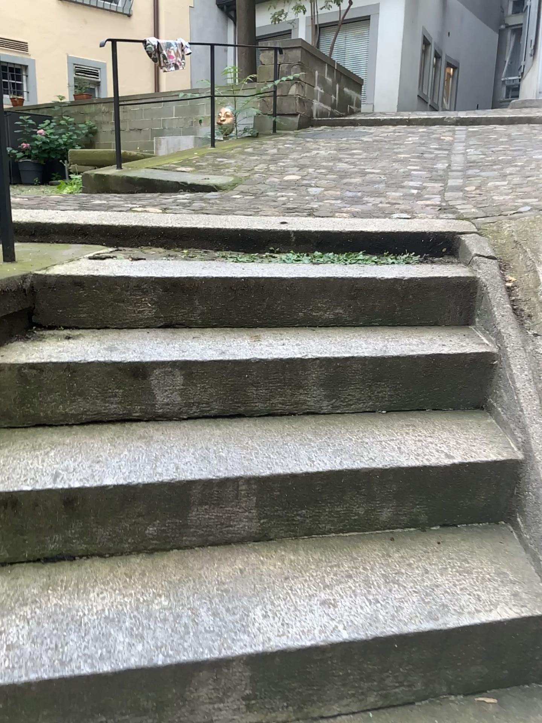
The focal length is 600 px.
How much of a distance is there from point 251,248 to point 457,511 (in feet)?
4.39

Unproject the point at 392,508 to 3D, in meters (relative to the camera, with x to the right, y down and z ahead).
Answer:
(0.30, 0.38, 1.47)

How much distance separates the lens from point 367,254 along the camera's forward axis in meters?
2.30

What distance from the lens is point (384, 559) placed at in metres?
1.36

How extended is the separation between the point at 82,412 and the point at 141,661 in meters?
0.70

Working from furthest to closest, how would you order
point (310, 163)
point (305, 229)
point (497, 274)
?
1. point (310, 163)
2. point (305, 229)
3. point (497, 274)

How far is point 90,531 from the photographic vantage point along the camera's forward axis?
4.36 ft

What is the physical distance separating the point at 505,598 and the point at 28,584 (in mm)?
980

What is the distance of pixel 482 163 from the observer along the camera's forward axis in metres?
4.06

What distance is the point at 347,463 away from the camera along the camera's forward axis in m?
1.44

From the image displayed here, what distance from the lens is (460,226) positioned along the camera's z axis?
2.66m

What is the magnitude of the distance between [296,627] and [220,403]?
67 cm

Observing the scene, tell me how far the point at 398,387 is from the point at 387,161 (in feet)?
9.60

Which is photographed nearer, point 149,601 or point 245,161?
point 149,601

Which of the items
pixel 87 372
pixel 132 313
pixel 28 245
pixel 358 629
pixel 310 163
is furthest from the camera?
pixel 310 163

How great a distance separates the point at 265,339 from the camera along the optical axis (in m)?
1.79

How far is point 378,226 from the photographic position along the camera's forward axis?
8.72 feet

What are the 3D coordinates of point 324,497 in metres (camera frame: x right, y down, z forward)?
(0.13, 0.34, 1.42)

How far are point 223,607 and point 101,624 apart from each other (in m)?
0.23

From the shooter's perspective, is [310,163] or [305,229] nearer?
[305,229]

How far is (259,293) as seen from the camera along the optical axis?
6.36 feet

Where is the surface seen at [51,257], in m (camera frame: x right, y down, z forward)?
(-0.78, -0.34, 2.15)
